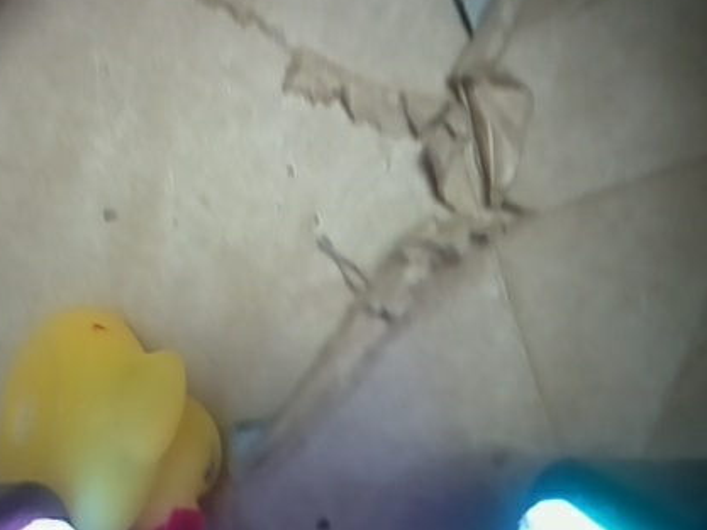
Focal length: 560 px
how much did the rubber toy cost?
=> can't tell from a photo
please estimate depth for the point at (534, 92)
=> Somewhere near 112 millimetres.
How far into the scene is the yellow duck near (105, 424), counting from the camera?
=> 78 millimetres or so.
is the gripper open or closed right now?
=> it looks open
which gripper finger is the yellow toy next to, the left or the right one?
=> the yellow toy is next to the left finger.
Range to the point at (541, 447)?
=> It's 101 millimetres away.
